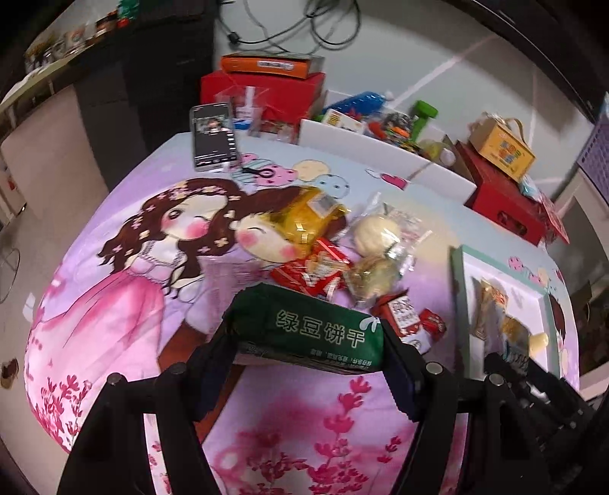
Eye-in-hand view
**Question:** How far back from the lens is point (x=187, y=284)? Report lengths in mm.
**Answer:** 228 mm

**Question:** Say how far point (x=220, y=352) is from point (x=302, y=63). Report lengths in mm.
**Answer:** 590 mm

**Question:** does point (x=316, y=416) sit closer to the lens than point (x=302, y=63) does
**Answer:** Yes

**Question:** Not the pixel distance, the real one: how far is point (x=316, y=416) from point (x=282, y=103)? Report lengths in mm.
**Answer:** 607 mm

**Question:** Tell me the distance between the camera and point (x=220, y=352). Report lengths in mm.
**Answer:** 82 mm

